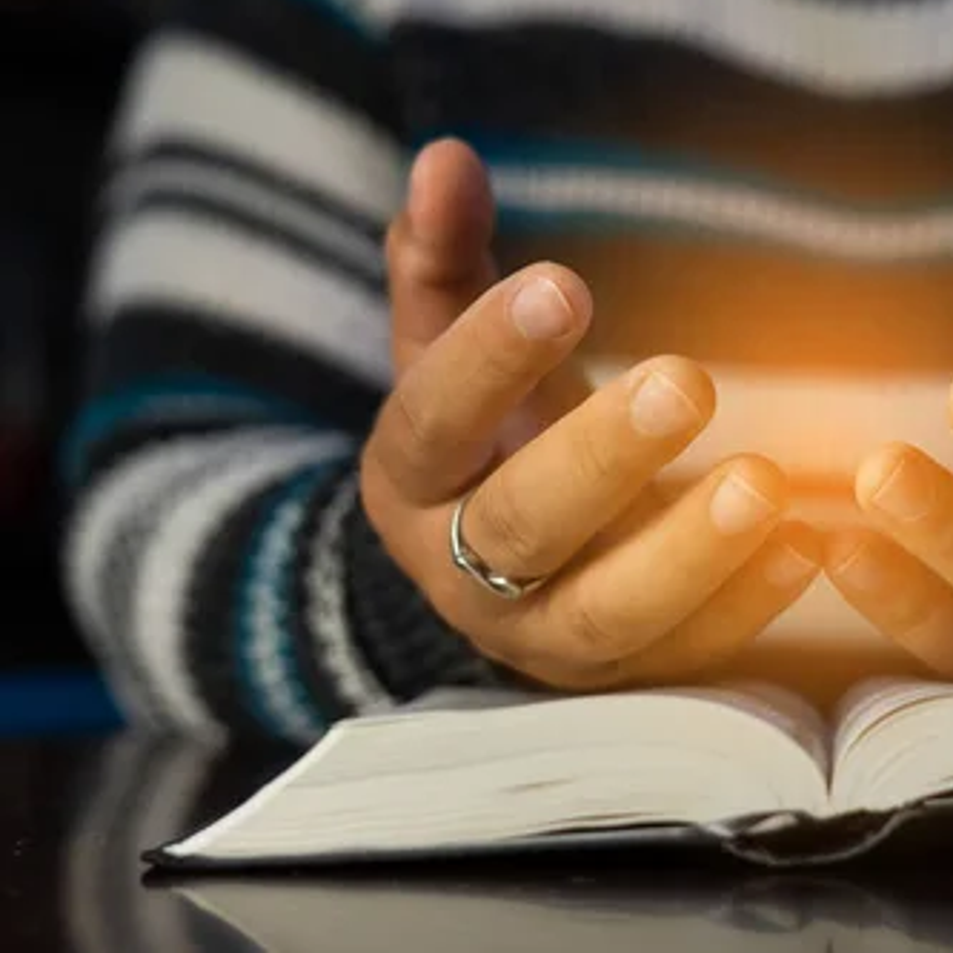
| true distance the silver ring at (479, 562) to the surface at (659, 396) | 7.8 centimetres |
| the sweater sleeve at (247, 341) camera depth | 90.9 centimetres |
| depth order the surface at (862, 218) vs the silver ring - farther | the surface at (862, 218) |
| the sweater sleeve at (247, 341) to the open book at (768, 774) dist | 39.8 centimetres |
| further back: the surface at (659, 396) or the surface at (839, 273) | the surface at (839, 273) |
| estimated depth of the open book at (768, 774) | 56.2 centimetres |
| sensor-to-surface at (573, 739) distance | 58.0 centimetres |
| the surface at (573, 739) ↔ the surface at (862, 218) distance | 41.4 centimetres |
